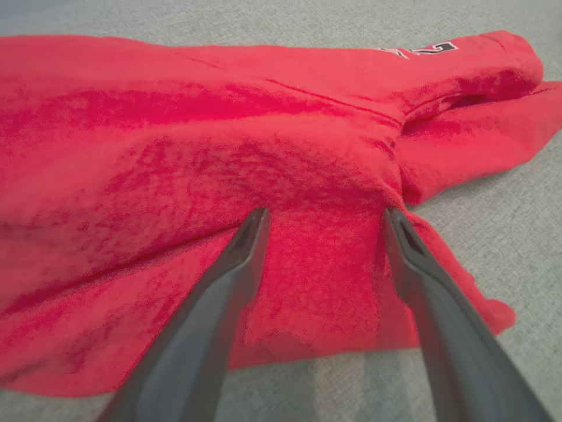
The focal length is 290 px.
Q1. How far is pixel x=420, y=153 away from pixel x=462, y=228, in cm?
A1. 4.5 centimetres.

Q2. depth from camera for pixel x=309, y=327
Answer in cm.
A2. 10.7 centimetres.

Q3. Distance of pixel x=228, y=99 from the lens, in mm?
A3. 113 millimetres.

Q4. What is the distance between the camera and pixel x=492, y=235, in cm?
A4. 13.1 centimetres.

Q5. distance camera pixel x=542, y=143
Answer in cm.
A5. 13.9 centimetres.

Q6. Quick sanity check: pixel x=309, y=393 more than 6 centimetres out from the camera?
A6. Yes.

